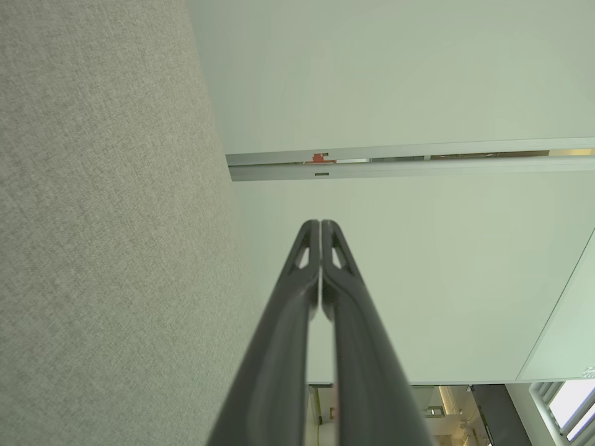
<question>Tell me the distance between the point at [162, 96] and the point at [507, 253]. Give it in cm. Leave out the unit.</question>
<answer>91.4</answer>
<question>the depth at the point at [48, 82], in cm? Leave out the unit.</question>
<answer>15.4</answer>
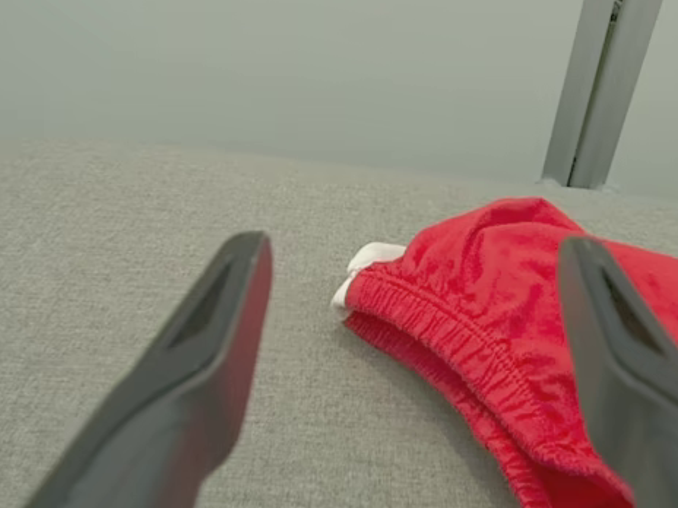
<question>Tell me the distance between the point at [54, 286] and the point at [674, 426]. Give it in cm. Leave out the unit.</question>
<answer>30.7</answer>
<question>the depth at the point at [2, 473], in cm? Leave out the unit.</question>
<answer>24.7</answer>
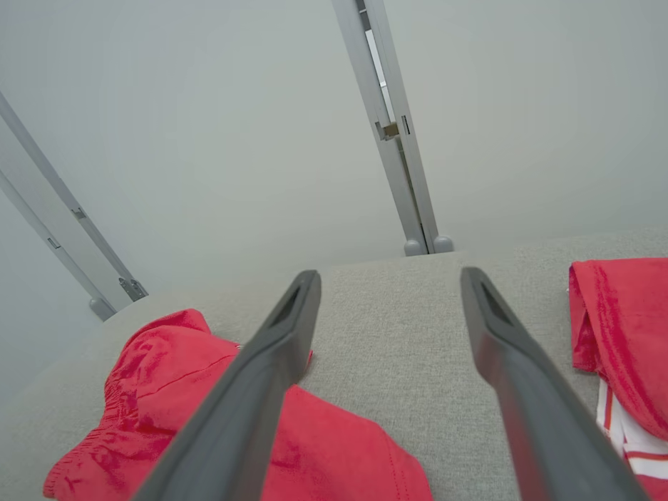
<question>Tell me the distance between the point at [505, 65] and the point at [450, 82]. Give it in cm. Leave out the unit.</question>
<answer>8.9</answer>
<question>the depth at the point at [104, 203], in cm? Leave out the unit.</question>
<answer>112.1</answer>
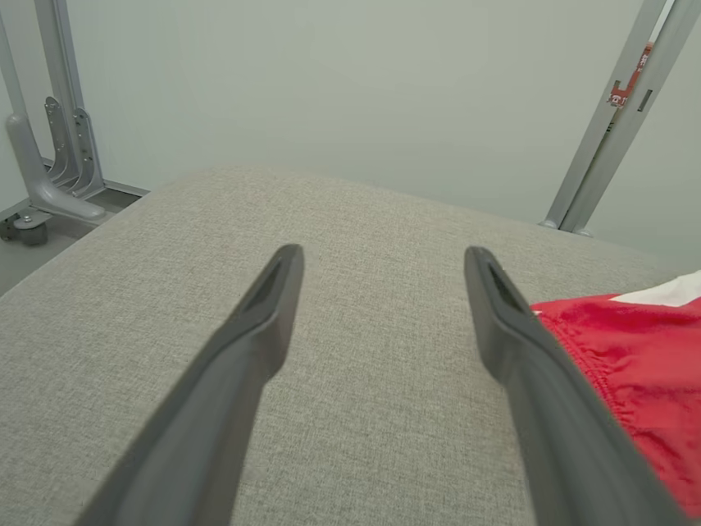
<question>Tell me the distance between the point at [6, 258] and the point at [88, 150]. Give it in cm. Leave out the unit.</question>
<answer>27.5</answer>
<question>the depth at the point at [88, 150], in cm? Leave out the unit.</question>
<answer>89.4</answer>
